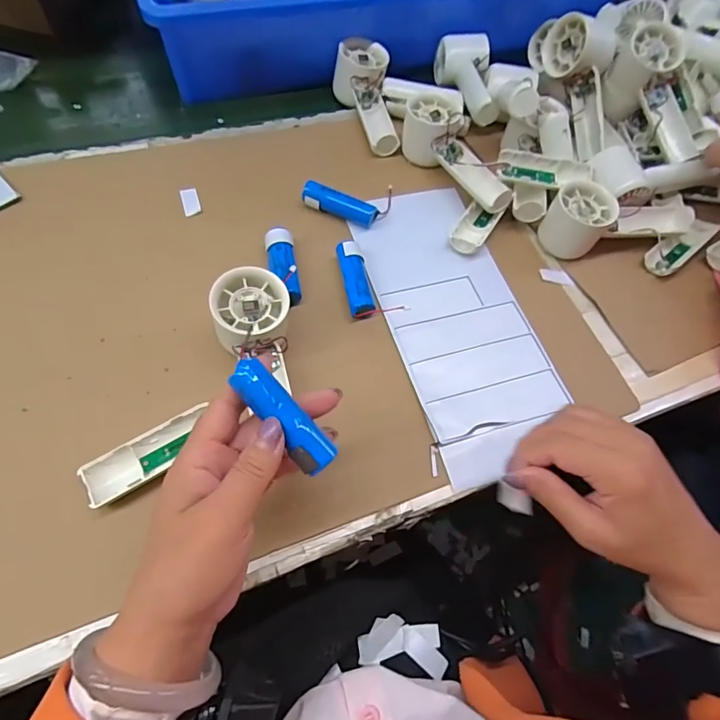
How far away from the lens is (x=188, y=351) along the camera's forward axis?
387 millimetres

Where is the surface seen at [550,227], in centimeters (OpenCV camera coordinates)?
(18.7, -13.1, 46.4)

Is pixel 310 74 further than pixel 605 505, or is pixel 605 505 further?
pixel 310 74

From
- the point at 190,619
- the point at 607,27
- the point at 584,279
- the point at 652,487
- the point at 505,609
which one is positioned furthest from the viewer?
the point at 505,609

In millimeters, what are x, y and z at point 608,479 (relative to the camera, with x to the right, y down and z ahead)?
(141, 68, 266)

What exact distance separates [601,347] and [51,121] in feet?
2.337

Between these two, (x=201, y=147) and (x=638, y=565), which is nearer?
(x=638, y=565)

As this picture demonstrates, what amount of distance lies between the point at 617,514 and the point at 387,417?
17.1 centimetres

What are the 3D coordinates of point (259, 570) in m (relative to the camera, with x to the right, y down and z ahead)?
(-0.067, 0.142, 0.316)

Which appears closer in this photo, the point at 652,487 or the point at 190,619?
the point at 190,619

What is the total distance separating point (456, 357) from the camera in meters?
0.409

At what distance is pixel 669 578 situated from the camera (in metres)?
0.270

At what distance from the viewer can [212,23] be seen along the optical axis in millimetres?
487

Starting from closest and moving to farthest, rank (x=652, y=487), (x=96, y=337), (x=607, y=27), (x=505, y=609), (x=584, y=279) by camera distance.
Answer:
(x=652, y=487) < (x=96, y=337) < (x=584, y=279) < (x=607, y=27) < (x=505, y=609)

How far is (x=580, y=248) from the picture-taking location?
18.24 inches

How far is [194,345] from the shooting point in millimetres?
390

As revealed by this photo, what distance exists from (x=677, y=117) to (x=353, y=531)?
0.540 metres

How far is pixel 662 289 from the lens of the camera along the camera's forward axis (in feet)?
1.542

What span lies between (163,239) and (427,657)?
1.359 ft

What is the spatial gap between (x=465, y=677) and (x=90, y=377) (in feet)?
1.156

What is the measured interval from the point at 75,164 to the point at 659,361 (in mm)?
584

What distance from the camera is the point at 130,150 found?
0.481 meters

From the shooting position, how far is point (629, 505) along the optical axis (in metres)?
0.263
